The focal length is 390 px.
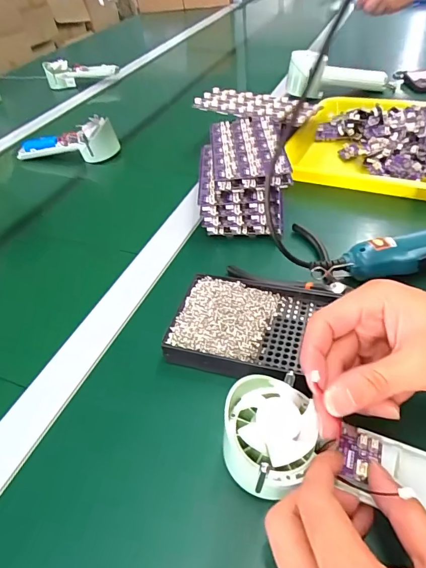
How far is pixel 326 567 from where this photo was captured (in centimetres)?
16.3

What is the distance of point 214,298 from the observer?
34.4cm

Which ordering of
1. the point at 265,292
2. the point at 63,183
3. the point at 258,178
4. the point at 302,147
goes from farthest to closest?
the point at 63,183 > the point at 302,147 > the point at 258,178 > the point at 265,292

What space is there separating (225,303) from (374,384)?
0.15 m

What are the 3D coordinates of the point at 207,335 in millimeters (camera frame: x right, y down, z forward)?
(-4, 42, 319)

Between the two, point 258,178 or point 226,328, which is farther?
point 258,178

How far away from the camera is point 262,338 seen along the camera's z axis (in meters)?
0.32

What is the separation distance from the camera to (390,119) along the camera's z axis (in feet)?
1.82

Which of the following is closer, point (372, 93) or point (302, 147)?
point (302, 147)

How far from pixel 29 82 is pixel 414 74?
2.948 feet

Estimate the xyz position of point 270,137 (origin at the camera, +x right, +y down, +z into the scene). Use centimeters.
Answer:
(6.7, -17.2, 45.8)

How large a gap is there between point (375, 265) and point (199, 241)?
0.19 metres

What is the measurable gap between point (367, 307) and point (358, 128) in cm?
42.0

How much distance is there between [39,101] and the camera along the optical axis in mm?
1049

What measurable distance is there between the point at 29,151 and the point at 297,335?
0.56m

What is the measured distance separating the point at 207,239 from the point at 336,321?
22.6 cm

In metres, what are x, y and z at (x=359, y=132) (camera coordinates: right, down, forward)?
(0.212, -0.218, 0.562)

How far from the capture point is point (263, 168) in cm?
41.5

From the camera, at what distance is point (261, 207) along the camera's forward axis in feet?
1.39

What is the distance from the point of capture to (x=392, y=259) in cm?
35.0

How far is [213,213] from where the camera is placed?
430mm

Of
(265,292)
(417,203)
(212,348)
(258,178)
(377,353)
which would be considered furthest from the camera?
(417,203)
